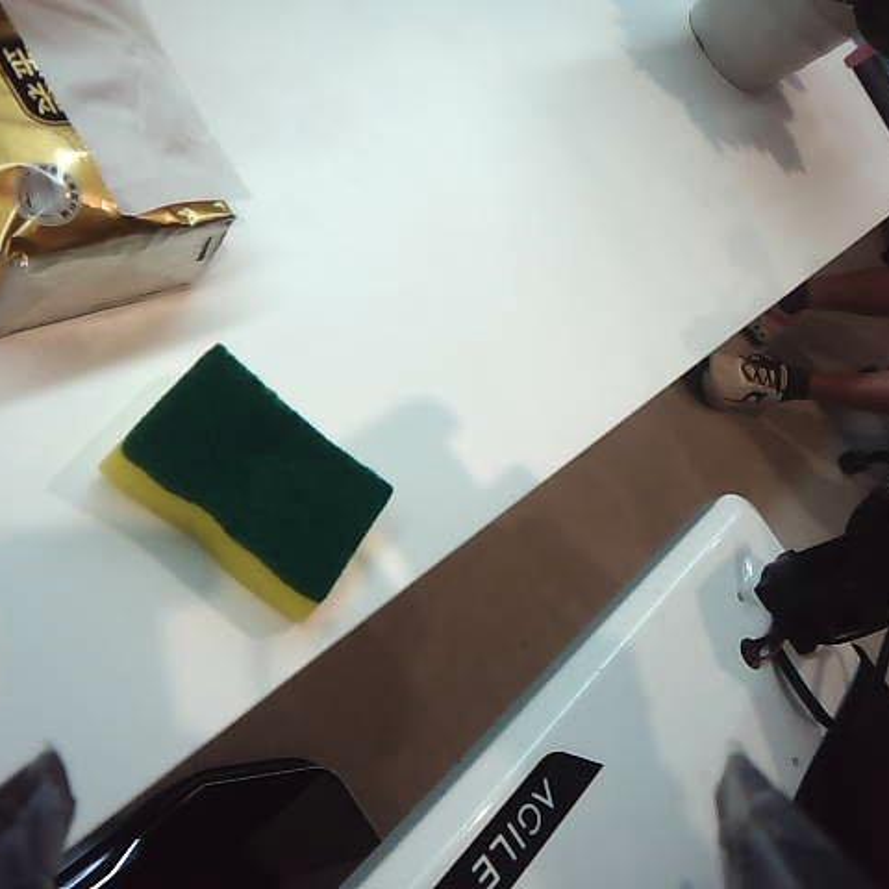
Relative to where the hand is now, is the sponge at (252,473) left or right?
I'm going with left.
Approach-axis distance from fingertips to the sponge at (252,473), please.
235 millimetres in the pointing direction.
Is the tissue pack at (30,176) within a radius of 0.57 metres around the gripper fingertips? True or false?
True
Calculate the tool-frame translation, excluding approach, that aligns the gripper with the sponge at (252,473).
The gripper should go 85 millimetres left and 100 millimetres down.
